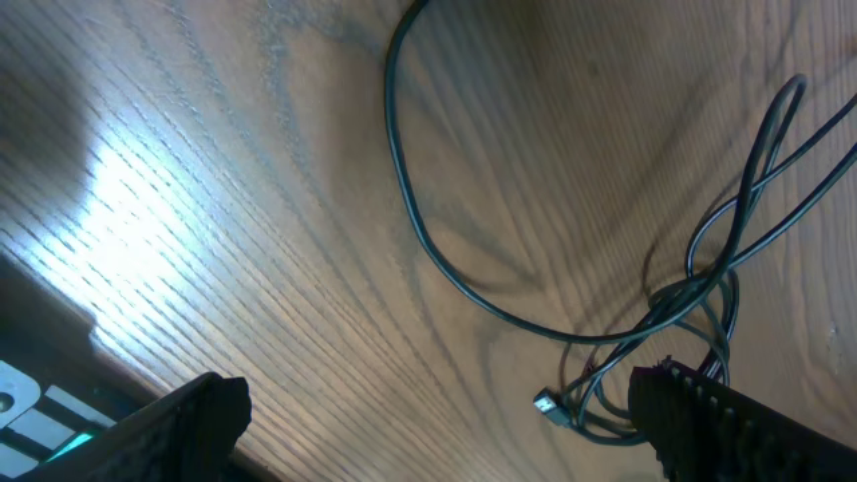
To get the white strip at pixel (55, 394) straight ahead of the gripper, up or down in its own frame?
down

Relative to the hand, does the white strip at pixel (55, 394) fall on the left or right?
left

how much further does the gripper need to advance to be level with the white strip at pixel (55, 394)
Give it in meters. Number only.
0.065

